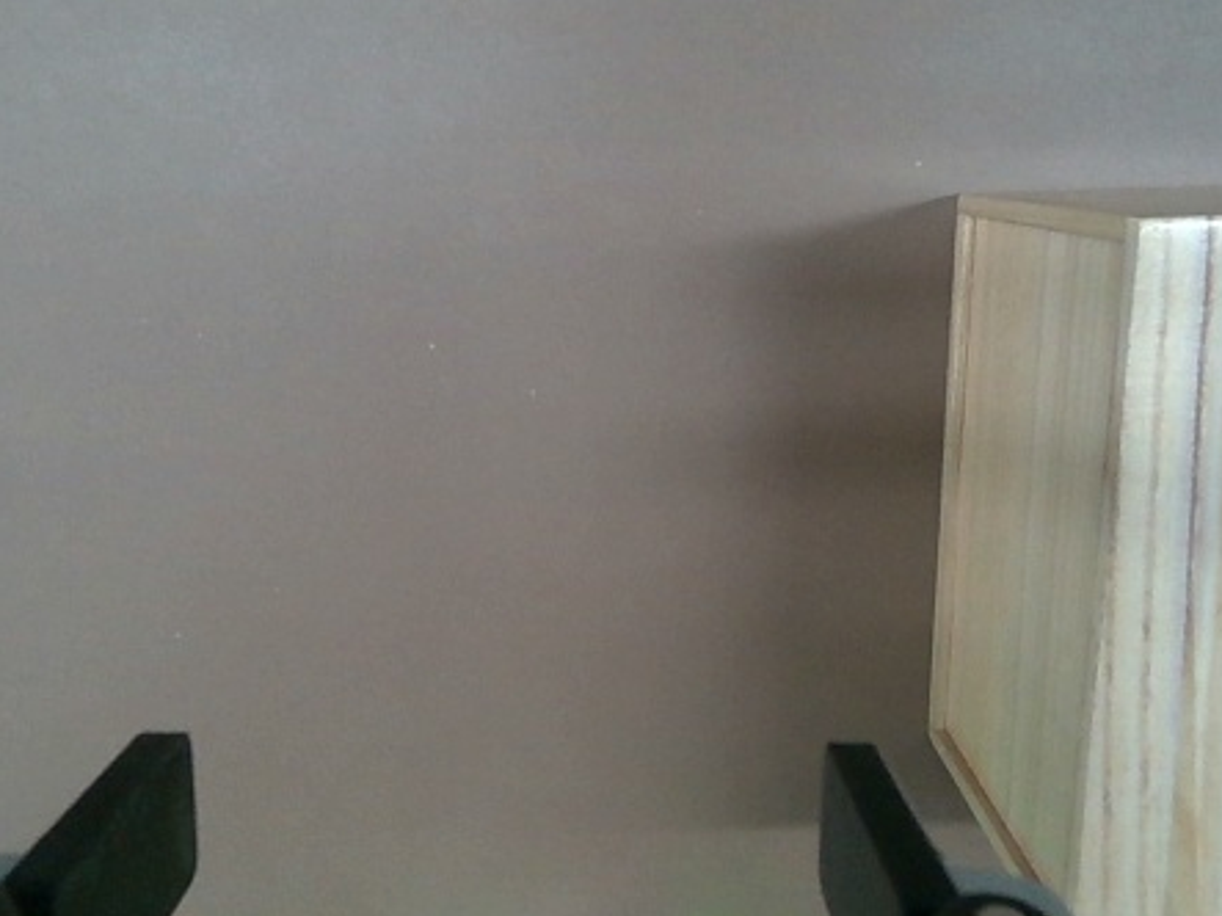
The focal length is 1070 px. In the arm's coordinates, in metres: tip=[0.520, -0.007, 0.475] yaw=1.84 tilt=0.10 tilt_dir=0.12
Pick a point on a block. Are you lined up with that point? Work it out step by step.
Block: pixel (1190, 691)
Going straight down, the gripper lands at: (571, 354)
Gap right in the image ≈ 0.267 m
Gap up in the image ≈ -0.120 m
Image right, in the arm's axes = (cos(yaw), sin(yaw)) = (cos(1.84), sin(1.84)) = (-0.266, 0.964)
Image up, in the arm's axes = (-sin(yaw), cos(yaw)) = (-0.964, -0.266)
Move = gap right × image right + gap up × image up = 0.267 × (-0.266, 0.964) + (-0.120) × (-0.964, -0.266) = (0.045, 0.289) m
New position = tip + move = (0.520, -0.007) + (0.045, 0.289) = (0.565, 0.282) m
Distance to move = √(0.045² + 0.289²) = 0.292 m
Lined up (within 0.02 m)? 0.292 ≥ 0.02, so no
